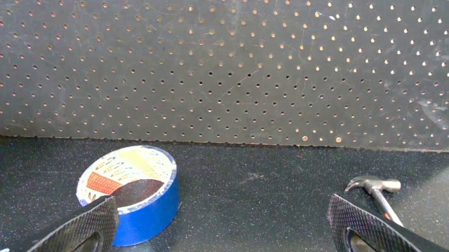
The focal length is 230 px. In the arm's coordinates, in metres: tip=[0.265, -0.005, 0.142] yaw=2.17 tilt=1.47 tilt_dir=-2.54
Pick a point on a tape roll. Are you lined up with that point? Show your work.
Tape roll: at (133, 175)
Spot straight below the gripper: below the image
Gap right in the image ≈ -0.104 m
Gap up in the image ≈ 0.126 m
Image right, in the arm's axes = (cos(yaw), sin(yaw)) = (cos(2.17), sin(2.17)) = (-0.564, 0.826)
Image up, in the arm's axes = (-sin(yaw), cos(yaw)) = (-0.826, -0.564)
Move = gap right · image right + gap up · image up = -0.104 · (-0.564, 0.826) + 0.126 · (-0.826, -0.564) = (-0.045, -0.157) m
New position = tip + move = (0.265, -0.005) + (-0.045, -0.157) = (0.220, -0.162) m
Distance to move = √((-0.045)² + (-0.157)²) = 0.163 m
Lined up (within 0.02 m)? 0.163 ≥ 0.02, so no
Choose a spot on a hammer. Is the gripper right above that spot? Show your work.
Hammer: at (372, 183)
Spot straight below the gripper: below the image
Gap right in the image ≈ 0.180 m
Gap up in the image ≈ 0.128 m
Image right, in the arm's axes = (cos(yaw), sin(yaw)) = (cos(2.17), sin(2.17)) = (-0.564, 0.826)
Image up, in the arm's axes = (-sin(yaw), cos(yaw)) = (-0.826, -0.564)
Move = gap right · image right + gap up · image up = 0.180 · (-0.564, 0.826) + 0.128 · (-0.826, -0.564) = (-0.207, 0.076) m
New position = tip + move = (0.265, -0.005) + (-0.207, 0.076) = (0.058, 0.071) m
Distance to move = √((-0.207)² + 0.076²) = 0.221 m
Lined up (within 0.02 m)? 0.221 ≥ 0.02, so no
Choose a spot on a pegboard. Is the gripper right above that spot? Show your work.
Pegboard: at (270, 72)
Spot straight below the gripper: below the image
Gap right in the image ≈ 0.057 m
Gap up in the image ≈ 0.227 m
Image right, in the arm's axes = (cos(yaw), sin(yaw)) = (cos(2.17), sin(2.17)) = (-0.564, 0.826)
Image up, in the arm's axes = (-sin(yaw), cos(yaw)) = (-0.826, -0.564)
Move = gap right · image right + gap up · image up = 0.057 · (-0.564, 0.826) + 0.227 · (-0.826, -0.564) = (-0.220, -0.081) m
New position = tip + move = (0.265, -0.005) + (-0.220, -0.081) = (0.045, -0.086) m
Distance to move = √((-0.220)² + (-0.081)²) = 0.234 m
Lined up (within 0.02 m)? 0.234 ≥ 0.02, so no
